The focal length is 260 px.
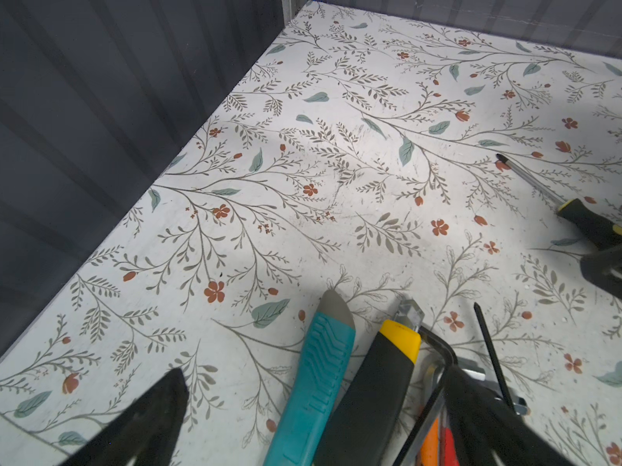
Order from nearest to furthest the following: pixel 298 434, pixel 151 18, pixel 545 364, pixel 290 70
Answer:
pixel 298 434
pixel 545 364
pixel 151 18
pixel 290 70

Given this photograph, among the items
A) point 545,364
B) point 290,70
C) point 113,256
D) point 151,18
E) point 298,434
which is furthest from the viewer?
point 290,70

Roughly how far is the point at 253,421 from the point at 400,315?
0.126m

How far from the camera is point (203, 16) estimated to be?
0.333 m

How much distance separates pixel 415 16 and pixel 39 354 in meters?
0.624

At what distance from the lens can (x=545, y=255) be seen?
0.741ft

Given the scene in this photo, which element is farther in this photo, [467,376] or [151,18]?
[151,18]

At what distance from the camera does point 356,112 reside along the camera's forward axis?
1.038ft

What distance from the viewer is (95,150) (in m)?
0.270

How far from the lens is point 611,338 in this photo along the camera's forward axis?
0.636 feet

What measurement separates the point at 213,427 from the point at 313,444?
0.071m

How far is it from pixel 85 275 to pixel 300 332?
7.79 inches

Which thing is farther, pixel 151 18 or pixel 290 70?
pixel 290 70

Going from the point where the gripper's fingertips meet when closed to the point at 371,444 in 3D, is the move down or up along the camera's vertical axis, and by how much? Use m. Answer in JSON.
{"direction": "down", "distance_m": 0.068}

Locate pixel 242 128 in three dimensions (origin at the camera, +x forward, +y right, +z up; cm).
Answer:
(31.2, -8.0, 11.5)

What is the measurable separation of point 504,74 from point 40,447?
567 mm

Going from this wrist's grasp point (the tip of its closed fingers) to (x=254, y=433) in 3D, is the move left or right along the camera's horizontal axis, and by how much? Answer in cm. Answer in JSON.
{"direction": "left", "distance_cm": 3.9}

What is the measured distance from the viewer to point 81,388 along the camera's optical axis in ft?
0.644

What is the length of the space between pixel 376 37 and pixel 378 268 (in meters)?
0.340

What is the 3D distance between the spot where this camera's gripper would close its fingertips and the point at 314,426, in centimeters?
10.0

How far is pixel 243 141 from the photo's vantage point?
30.3 centimetres

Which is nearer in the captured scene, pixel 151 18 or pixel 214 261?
pixel 214 261

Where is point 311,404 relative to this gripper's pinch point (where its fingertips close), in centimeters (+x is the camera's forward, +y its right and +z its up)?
(8.0, 0.0, -5.5)

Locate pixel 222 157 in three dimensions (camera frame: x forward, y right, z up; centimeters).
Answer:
(29.3, -9.8, 7.9)

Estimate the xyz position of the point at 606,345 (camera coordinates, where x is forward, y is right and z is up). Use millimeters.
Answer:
(192, 220, -79)

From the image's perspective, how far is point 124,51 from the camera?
0.864ft

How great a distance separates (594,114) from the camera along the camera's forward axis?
0.298 metres
